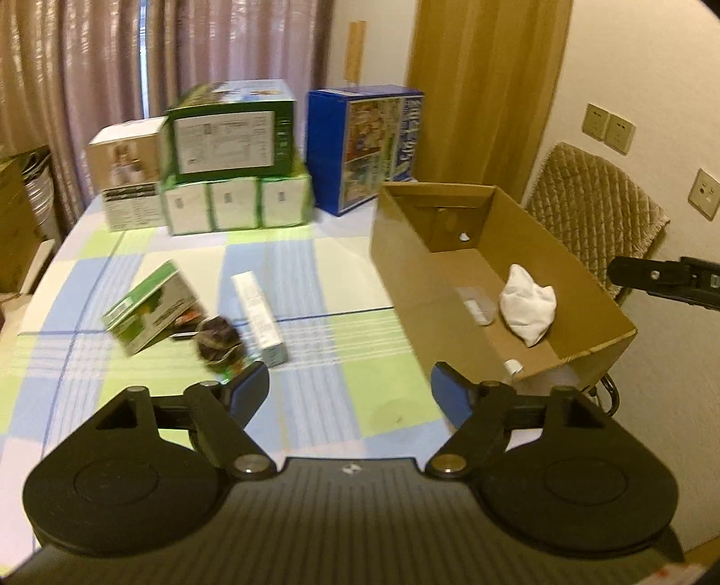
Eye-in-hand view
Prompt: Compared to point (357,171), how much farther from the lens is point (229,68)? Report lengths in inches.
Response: 21.1 inches.

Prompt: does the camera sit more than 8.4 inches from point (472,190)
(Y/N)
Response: Y.

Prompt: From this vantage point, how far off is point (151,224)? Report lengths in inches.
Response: 21.2 inches.

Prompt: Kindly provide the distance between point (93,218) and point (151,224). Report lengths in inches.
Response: 7.0 inches.

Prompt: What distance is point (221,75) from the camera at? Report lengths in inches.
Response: 45.6 inches.

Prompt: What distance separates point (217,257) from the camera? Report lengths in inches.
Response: 19.8 inches.

